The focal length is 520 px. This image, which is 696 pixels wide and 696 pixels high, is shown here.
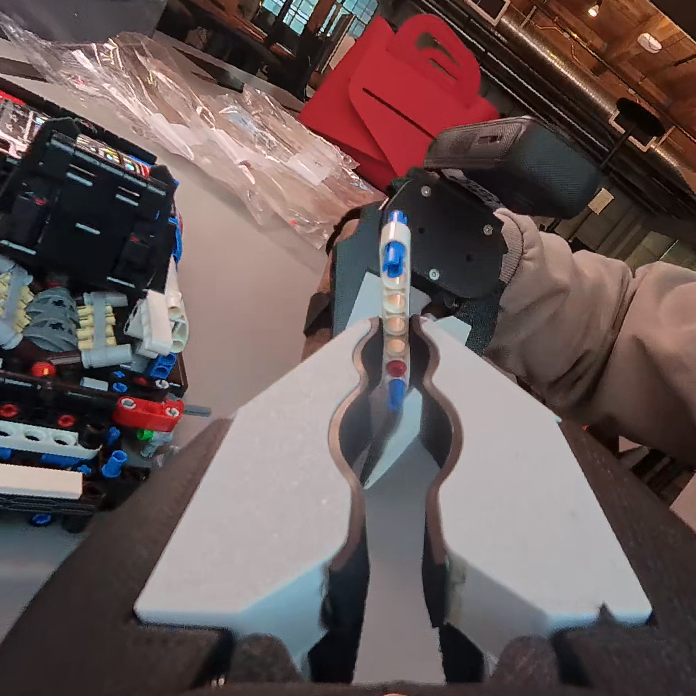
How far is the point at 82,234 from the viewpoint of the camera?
0.21 meters

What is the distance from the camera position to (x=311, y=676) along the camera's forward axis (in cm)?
17.3

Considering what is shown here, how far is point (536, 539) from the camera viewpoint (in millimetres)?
70

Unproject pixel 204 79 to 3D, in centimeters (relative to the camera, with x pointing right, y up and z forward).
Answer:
(-22.7, 42.9, 89.7)

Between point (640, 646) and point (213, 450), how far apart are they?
6.8 centimetres

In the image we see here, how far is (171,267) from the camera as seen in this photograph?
0.27 m

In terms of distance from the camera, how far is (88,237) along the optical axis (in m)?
0.21

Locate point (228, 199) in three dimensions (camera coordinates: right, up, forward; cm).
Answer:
(-12.1, 15.1, 56.7)

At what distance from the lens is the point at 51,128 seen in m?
0.19

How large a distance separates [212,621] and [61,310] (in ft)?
0.60

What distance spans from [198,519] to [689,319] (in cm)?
40.1

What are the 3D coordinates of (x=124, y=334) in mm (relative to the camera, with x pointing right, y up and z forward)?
(-95, 4, 238)

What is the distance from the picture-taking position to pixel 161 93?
56.7 centimetres

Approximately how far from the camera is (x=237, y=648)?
0.199 feet

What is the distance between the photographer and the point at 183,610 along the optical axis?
65mm
